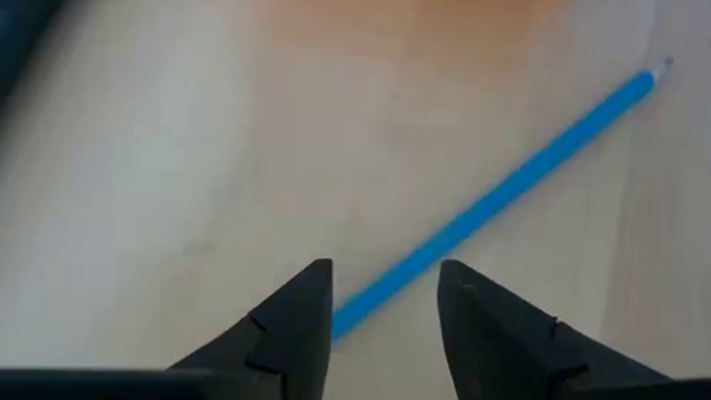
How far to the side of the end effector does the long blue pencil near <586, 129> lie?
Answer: 78 mm to the right
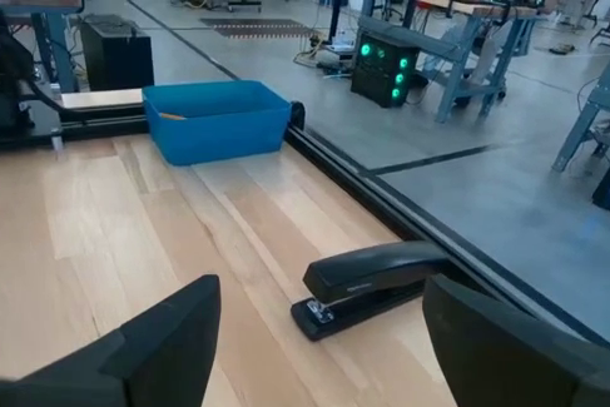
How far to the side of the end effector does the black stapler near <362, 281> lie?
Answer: 47 mm to the right
